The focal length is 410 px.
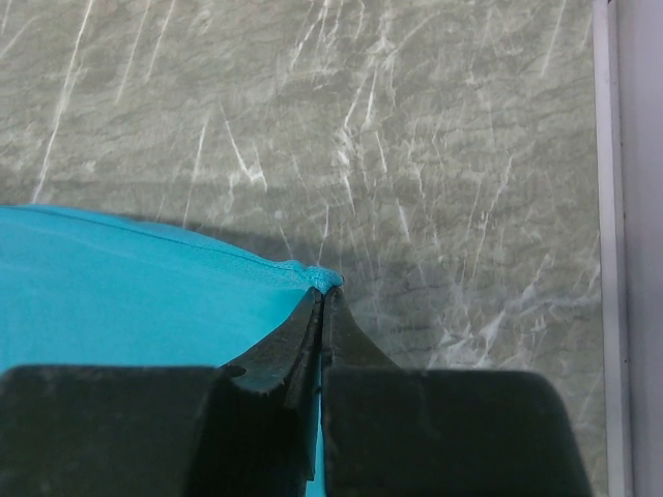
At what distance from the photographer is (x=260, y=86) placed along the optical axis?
26.5 cm

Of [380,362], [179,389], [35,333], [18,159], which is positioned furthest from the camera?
[18,159]

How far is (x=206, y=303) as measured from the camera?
0.231m

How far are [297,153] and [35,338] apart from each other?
0.203m

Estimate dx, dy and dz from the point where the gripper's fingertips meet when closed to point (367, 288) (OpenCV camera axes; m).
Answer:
(0.022, 0.007, 0.098)

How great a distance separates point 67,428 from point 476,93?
0.852 feet

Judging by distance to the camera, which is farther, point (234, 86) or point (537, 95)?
point (234, 86)

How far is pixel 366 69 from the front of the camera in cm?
25.5

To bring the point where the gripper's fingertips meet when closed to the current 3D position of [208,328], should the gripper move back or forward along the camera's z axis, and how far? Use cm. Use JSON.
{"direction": "forward", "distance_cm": 8.4}

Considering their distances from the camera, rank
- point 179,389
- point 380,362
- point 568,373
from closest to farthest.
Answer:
point 179,389 < point 380,362 < point 568,373

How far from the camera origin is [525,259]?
23.5 centimetres

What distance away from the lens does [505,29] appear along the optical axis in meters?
0.244

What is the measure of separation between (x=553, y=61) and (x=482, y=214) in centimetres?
10.0

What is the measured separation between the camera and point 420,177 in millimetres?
246

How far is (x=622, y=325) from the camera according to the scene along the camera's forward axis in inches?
8.87

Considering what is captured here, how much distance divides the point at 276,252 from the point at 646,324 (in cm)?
21.5

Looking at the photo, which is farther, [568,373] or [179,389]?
[568,373]

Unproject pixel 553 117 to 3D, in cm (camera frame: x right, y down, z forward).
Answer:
(12.6, -7.6, 23.7)

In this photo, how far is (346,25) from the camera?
25.9 cm

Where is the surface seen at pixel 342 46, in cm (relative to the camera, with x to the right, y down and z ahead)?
(0.2, -12.8, 25.8)

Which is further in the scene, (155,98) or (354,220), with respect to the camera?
(155,98)

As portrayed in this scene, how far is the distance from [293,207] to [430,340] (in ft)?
0.380

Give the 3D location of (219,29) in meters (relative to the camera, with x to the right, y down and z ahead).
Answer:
(-0.081, -0.146, 0.271)

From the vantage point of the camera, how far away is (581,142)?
0.768 feet

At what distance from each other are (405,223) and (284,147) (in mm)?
91

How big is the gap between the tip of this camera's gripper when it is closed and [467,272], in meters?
0.121

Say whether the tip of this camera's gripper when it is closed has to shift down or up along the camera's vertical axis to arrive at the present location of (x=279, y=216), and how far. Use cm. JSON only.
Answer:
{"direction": "up", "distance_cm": 3.7}
